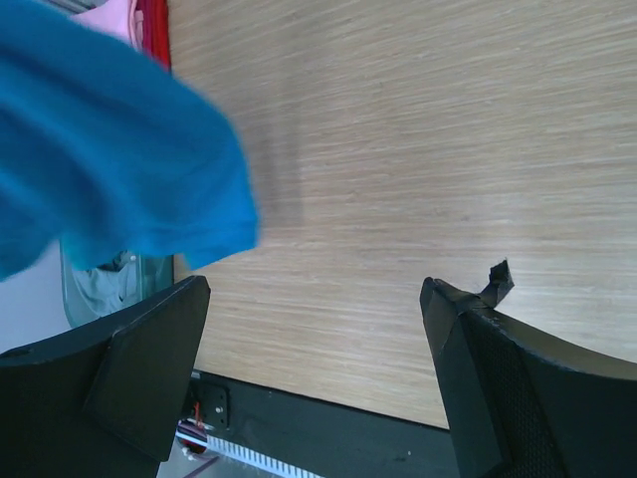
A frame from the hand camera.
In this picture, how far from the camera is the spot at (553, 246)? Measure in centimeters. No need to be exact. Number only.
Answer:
39
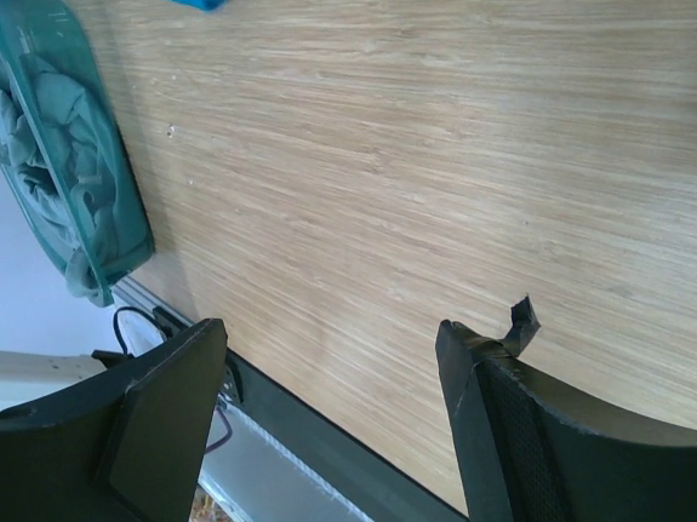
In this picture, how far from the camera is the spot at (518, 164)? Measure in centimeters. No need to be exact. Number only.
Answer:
22
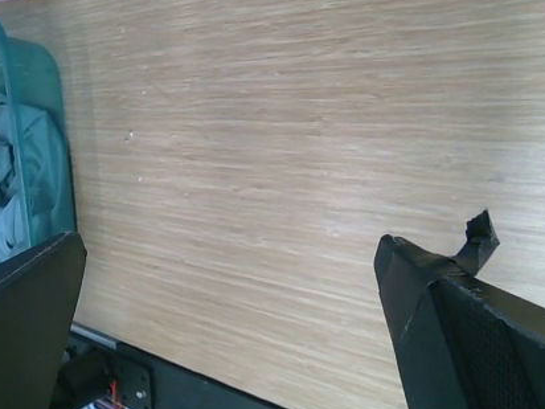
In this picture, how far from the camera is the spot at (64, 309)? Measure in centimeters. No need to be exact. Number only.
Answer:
13
